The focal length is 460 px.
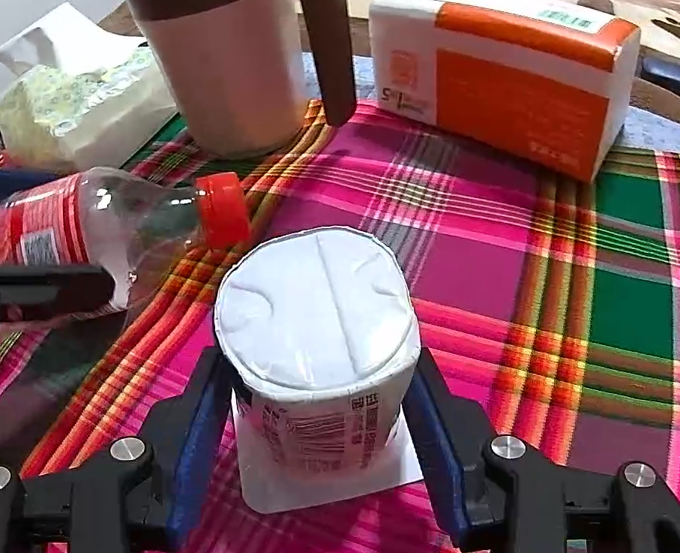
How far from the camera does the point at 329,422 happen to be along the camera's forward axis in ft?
0.308

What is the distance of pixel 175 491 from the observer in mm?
70

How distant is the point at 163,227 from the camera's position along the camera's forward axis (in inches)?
6.56

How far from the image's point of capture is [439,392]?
0.313ft

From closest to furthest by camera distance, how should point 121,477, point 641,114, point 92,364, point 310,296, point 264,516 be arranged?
point 121,477 < point 310,296 < point 264,516 < point 92,364 < point 641,114

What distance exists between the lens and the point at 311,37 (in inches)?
7.19

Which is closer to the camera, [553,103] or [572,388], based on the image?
[572,388]

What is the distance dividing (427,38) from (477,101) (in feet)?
0.127

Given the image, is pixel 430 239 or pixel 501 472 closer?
pixel 501 472

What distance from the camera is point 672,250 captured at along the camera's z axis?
16.6cm

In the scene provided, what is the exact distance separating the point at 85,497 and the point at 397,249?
14.9cm

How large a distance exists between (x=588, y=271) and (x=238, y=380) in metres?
0.144

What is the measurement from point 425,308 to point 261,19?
14.7cm

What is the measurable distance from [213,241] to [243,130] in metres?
0.082

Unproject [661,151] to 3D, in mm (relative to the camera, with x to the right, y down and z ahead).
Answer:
(178, -64, 201)

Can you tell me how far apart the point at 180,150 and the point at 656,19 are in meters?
0.740

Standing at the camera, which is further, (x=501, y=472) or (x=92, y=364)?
(x=92, y=364)

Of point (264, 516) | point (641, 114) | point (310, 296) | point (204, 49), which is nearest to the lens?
point (310, 296)

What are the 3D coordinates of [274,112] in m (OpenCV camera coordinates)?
(-0.034, -0.086, 0.230)

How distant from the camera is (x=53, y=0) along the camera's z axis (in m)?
0.985

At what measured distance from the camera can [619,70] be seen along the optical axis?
156mm

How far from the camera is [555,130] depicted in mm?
185

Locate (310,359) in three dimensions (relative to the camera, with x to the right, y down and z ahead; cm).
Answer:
(-0.6, 1.6, 8.9)
